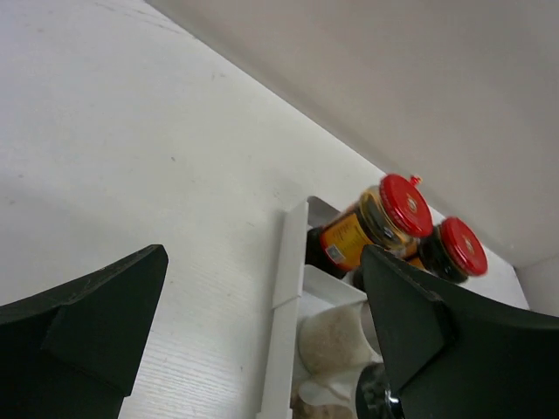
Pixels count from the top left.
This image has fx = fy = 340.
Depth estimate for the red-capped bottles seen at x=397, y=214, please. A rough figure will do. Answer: Around 29 cm.
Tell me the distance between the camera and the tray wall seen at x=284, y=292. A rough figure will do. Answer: Around 32 cm.
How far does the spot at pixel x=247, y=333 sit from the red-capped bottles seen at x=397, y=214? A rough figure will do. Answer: Around 17 cm.
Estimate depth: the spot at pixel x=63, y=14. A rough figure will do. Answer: Around 37 cm.
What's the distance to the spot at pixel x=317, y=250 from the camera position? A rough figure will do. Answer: Around 35 cm.
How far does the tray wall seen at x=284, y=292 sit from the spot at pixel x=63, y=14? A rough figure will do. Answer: Around 38 cm.
